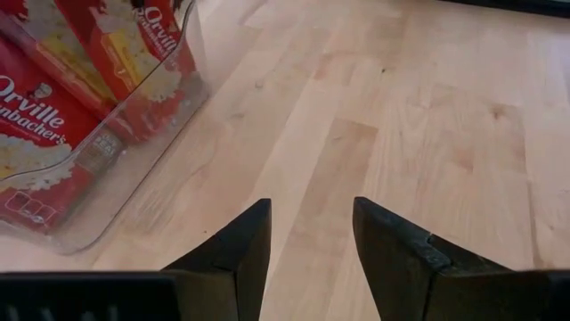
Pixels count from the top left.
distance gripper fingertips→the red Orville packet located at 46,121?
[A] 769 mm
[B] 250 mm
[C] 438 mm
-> B
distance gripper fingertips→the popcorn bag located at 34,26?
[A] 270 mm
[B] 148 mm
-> A
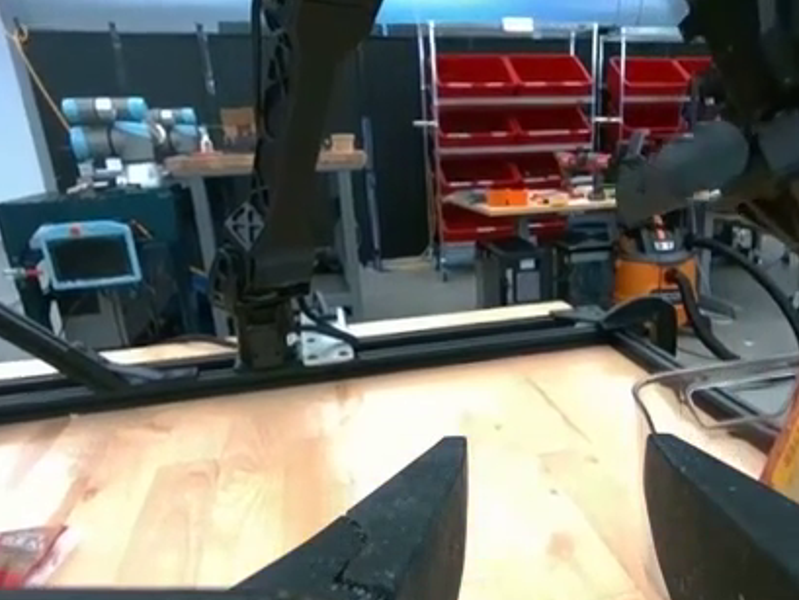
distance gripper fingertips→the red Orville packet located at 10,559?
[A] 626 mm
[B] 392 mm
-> B
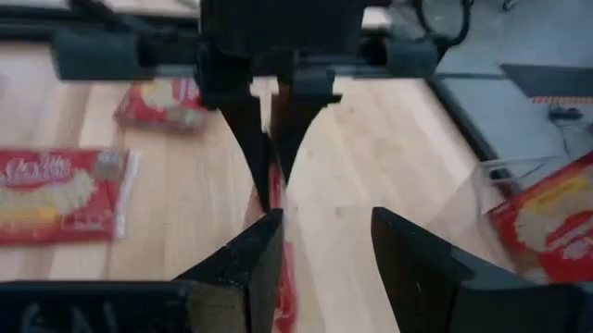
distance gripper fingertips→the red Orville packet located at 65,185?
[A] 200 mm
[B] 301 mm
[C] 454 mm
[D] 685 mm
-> B
